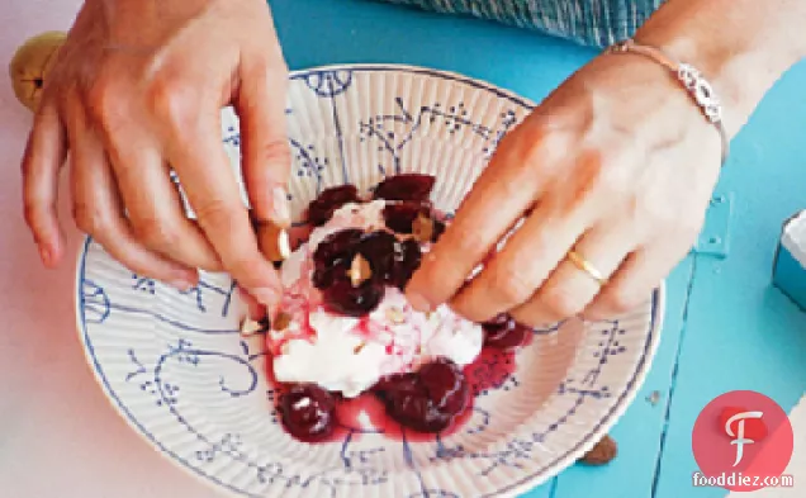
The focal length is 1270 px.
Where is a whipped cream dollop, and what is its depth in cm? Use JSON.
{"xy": [365, 335], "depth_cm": 54.9}
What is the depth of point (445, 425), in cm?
52.7
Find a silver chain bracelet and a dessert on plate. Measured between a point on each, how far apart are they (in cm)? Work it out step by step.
Silver chain bracelet: pixel (687, 83), depth ~ 46.8 cm
Dessert on plate: pixel (371, 316), depth ~ 54.9 cm
Difference across the image ~ 14.8 cm
Depth difference = 54.9 - 46.8 = 8.1 cm
Total distance = sqrt(difference across the image**2 + depth difference**2) = sqrt(14.8**2 + 8.1**2) = 16.9 cm
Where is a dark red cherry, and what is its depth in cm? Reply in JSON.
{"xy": [411, 403], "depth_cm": 52.9}
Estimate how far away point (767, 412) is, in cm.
53.8
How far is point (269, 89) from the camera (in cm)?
49.1
